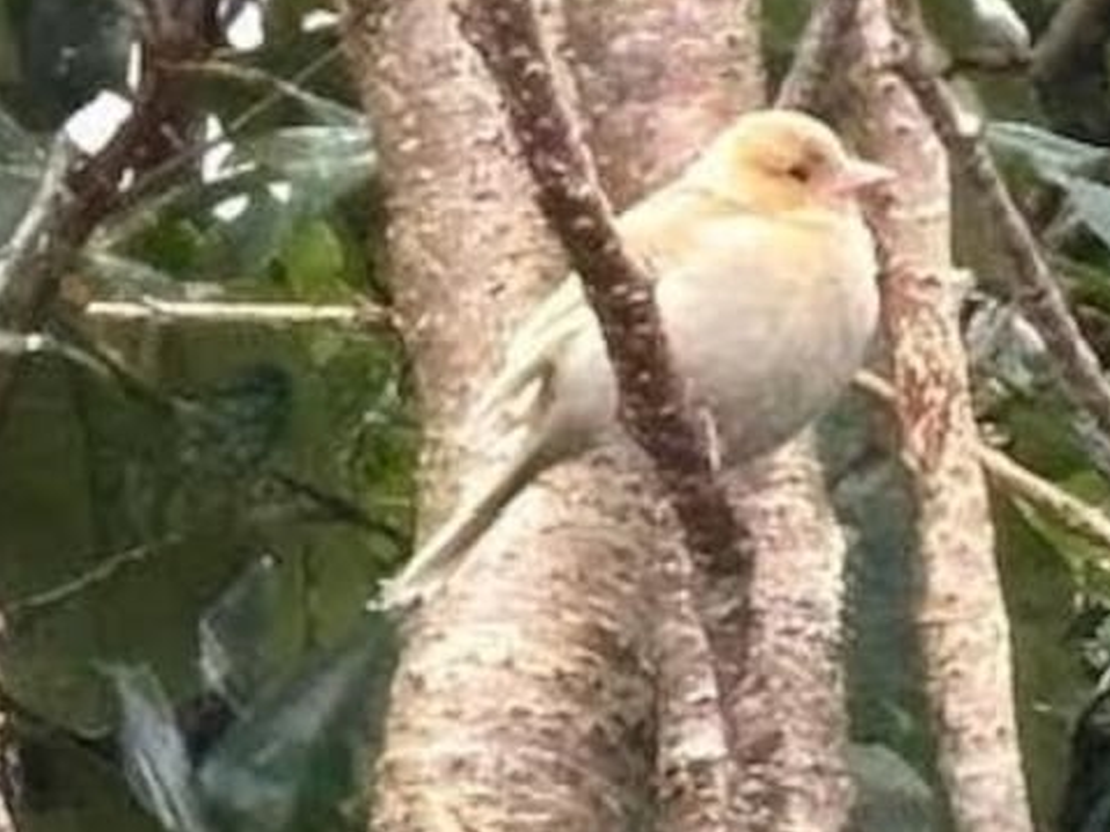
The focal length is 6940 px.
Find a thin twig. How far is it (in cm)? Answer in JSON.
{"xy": [1078, 360], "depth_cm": 133.2}
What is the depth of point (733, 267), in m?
1.499
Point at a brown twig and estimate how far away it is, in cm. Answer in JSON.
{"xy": [953, 487], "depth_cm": 139.9}
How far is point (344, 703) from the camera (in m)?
1.904
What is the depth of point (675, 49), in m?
1.525
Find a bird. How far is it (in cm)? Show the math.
Location: (719, 318)
Opposite edges: (381, 596), (886, 165)
Size in pixels = √((886 − 381)² + (596 − 165)²) = 664 px
Real size ≈ 14.4 cm
Depth = focal length × real size / size in pixels = 6940 × 14.4 / 664 = 150.5 cm
